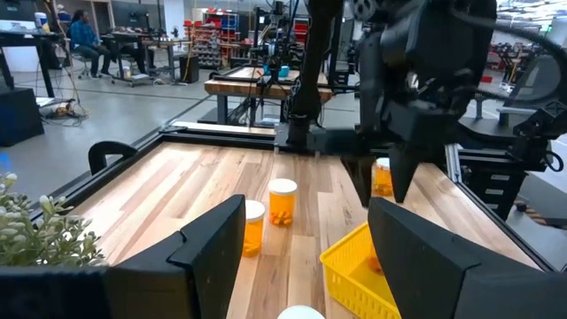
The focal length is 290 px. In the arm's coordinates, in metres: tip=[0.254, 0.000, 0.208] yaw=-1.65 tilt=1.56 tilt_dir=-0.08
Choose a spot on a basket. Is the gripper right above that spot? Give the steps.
Basket: at (357, 286)
Going straight down, the gripper lands: below the image
Gap right in the image ≈ 0.073 m
Gap up in the image ≈ 0.135 m
Image right, in the arm's axes = (cos(yaw), sin(yaw)) = (cos(-1.65), sin(-1.65)) = (-0.079, -0.997)
Image up, in the arm's axes = (-sin(yaw), cos(yaw)) = (0.997, -0.079)
Move = gap right · image right + gap up · image up = 0.073 · (-0.079, -0.997) + 0.135 · (0.997, -0.079) = (0.129, -0.083) m
New position = tip + move = (0.254, 0.000) + (0.129, -0.083) = (0.383, -0.083) m
Distance to move = √(0.129² + (-0.083)²) = 0.153 m
Lined up (within 0.02 m)? 0.153 ≥ 0.02, so no
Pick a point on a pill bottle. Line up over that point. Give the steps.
Pill bottle: at (282, 186)
Going straight down, the gripper lands: below the image
Gap right in the image ≈ -0.009 m
Gap up in the image ≈ 0.312 m
Image right, in the arm's axes = (cos(yaw), sin(yaw)) = (cos(-1.65), sin(-1.65)) = (-0.079, -0.997)
Image up, in the arm's axes = (-sin(yaw), cos(yaw)) = (0.997, -0.079)
Move = gap right · image right + gap up · image up = -0.009 · (-0.079, -0.997) + 0.312 · (0.997, -0.079) = (0.312, -0.016) m
New position = tip + move = (0.254, 0.000) + (0.312, -0.016) = (0.566, -0.016) m
Distance to move = √(0.312² + (-0.016)²) = 0.312 m
Lined up already (within 0.02 m)? 0.312 ≥ 0.02, so no
